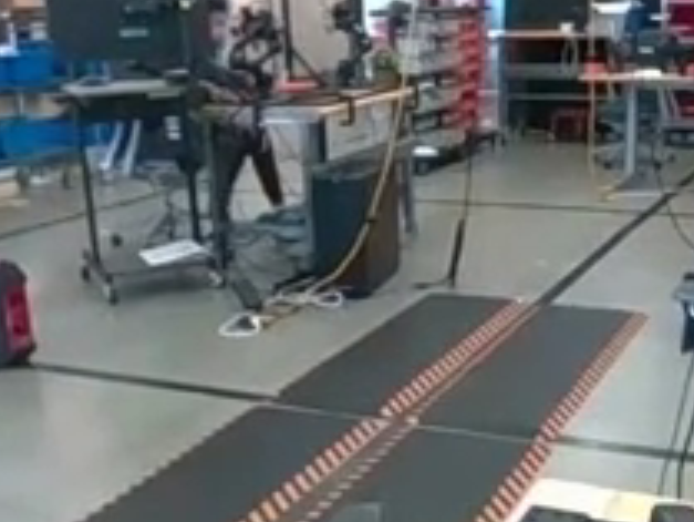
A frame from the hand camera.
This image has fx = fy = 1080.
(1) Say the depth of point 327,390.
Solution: ~421.2 cm.
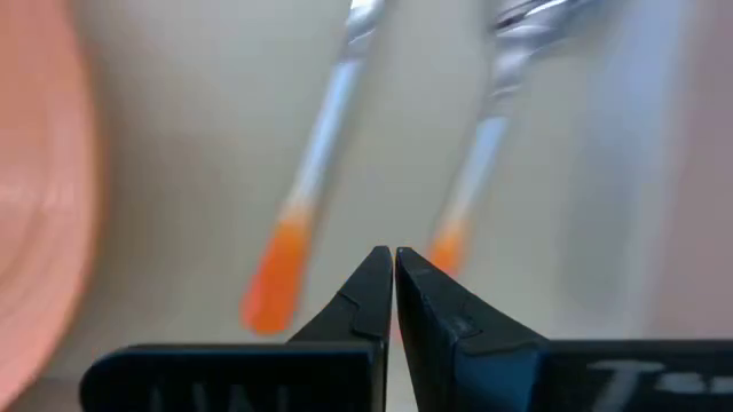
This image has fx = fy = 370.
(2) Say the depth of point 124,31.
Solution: ~13.7 cm.
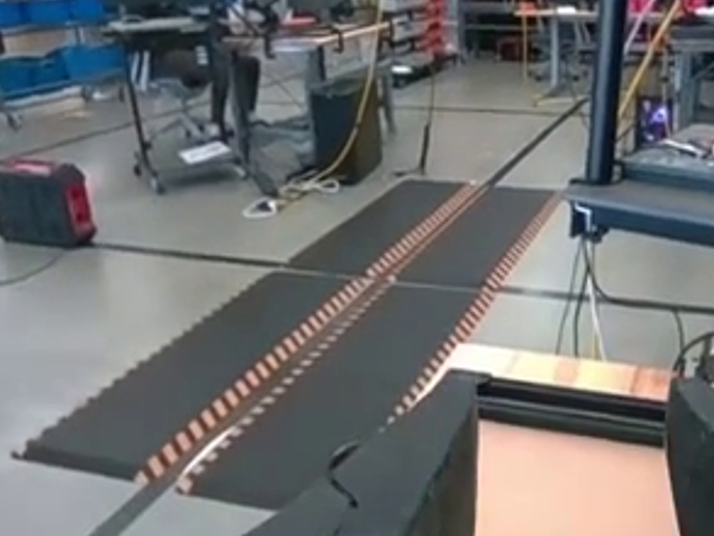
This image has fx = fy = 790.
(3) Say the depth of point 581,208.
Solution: ~138.3 cm.
